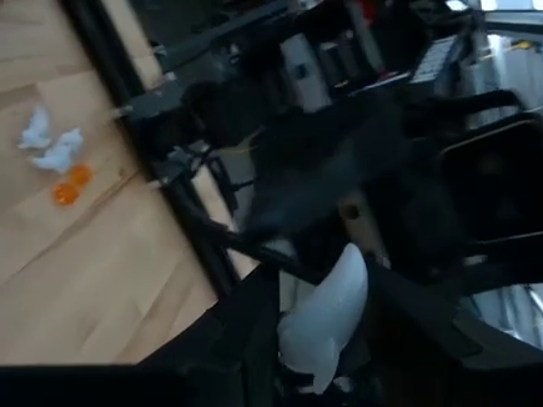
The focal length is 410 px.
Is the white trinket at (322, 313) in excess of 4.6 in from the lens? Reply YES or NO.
NO
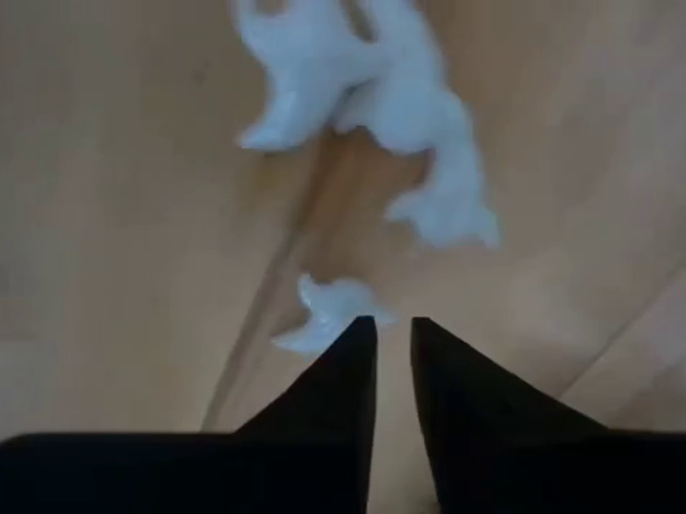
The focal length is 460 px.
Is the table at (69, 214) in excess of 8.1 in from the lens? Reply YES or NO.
NO
